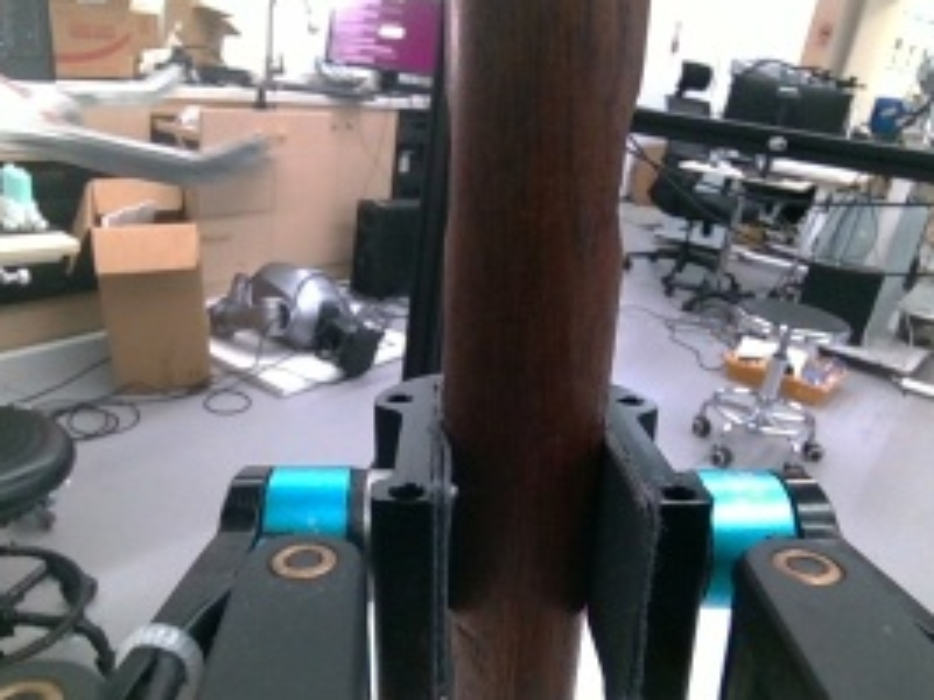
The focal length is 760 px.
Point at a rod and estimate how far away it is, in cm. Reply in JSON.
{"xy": [543, 40], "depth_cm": 7.4}
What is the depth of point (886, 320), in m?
3.360
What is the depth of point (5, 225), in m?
1.495
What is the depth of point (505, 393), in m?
0.086
